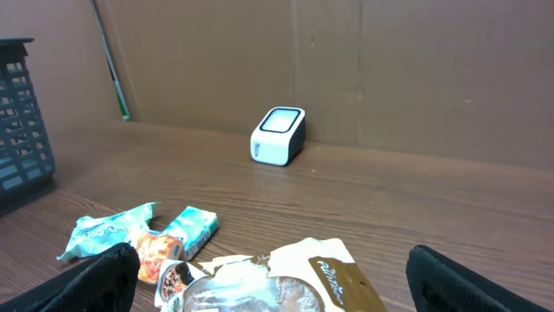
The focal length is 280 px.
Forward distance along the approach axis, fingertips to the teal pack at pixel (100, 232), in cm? I'd say 22.6cm.
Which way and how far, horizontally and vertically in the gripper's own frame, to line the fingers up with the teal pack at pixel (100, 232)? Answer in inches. Go 9.3in to the left and 7.2in down.
